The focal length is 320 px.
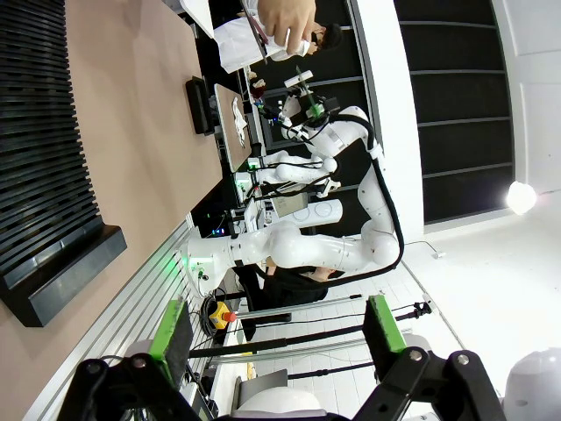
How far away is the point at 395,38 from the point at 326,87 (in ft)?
4.435

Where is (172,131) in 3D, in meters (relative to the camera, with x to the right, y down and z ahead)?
(-0.257, -0.200, 0.709)

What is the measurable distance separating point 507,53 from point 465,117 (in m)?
1.534

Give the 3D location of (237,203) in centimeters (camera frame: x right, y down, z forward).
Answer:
(-28.4, -7.6, 212.5)

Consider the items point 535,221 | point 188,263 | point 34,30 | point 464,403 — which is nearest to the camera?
point 464,403

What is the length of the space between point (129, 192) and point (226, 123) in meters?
1.671

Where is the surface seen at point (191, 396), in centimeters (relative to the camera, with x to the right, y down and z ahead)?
(-22.8, 46.4, 70.5)

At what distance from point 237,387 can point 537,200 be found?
5928 mm

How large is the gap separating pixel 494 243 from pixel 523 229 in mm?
793

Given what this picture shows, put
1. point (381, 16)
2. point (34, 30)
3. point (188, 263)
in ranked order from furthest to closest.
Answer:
point (381, 16), point (188, 263), point (34, 30)

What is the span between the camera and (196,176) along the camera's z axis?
855 mm

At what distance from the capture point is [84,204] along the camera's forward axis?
318 millimetres

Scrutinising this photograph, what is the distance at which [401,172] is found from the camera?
4744 millimetres

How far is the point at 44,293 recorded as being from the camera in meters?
0.206

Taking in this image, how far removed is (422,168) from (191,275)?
486.2 centimetres

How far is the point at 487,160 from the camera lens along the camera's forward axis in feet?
15.840

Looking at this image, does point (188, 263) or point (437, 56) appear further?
point (437, 56)

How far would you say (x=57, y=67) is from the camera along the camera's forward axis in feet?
0.900

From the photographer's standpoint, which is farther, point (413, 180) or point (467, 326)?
point (413, 180)

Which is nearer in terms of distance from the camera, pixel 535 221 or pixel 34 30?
pixel 34 30

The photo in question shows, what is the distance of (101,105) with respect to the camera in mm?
408

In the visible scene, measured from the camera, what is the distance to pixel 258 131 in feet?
13.769

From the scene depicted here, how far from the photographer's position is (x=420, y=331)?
308.0cm
